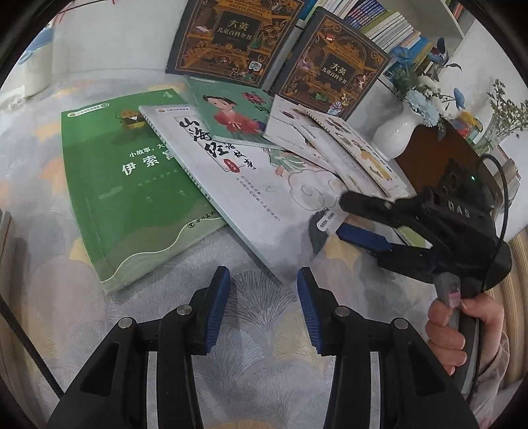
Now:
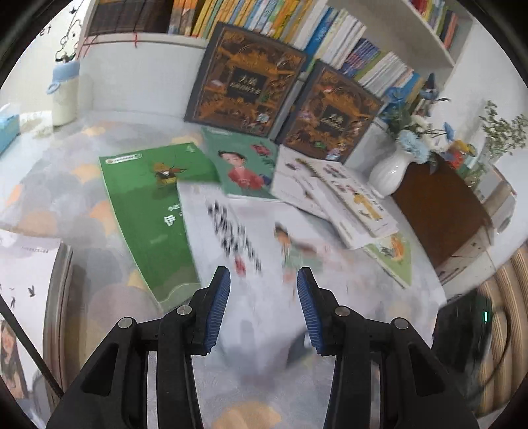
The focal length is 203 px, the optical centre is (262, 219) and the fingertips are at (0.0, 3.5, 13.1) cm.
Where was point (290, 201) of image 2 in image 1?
[290, 148]
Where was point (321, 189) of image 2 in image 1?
[324, 139]
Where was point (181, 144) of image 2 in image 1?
[157, 91]
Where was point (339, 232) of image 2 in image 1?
[348, 186]
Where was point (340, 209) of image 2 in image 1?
[347, 161]
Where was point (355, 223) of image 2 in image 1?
[365, 179]
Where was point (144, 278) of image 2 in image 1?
[85, 246]
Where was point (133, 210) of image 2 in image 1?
[87, 161]
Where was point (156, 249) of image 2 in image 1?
[106, 207]
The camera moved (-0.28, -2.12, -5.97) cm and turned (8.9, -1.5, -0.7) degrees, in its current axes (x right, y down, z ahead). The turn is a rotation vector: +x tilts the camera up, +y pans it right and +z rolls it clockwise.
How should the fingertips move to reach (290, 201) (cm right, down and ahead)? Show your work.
In image 1: (290, 148)
Lens distortion: too large to triangulate
Depth by eye ≈ 29.9 cm
Right of the camera ≈ 4.3 cm
Down from the camera ≈ -2.7 cm
From the fingertips = (right, down, depth) - fingertips = (4.3, -2.7, 29.9) - (0.0, 3.5, 13.1) = (4.3, -6.2, 16.8) cm
Between the fingers? no
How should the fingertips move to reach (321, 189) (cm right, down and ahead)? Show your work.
In image 1: (324, 139)
Lens distortion: too large to triangulate
Depth by eye ≈ 35.3 cm
Right of the camera ≈ 10.7 cm
Down from the camera ≈ -5.5 cm
From the fingertips = (right, down, depth) - fingertips = (10.7, -5.5, 35.3) - (0.0, 3.5, 13.1) = (10.7, -9.0, 22.2) cm
Between the fingers? no
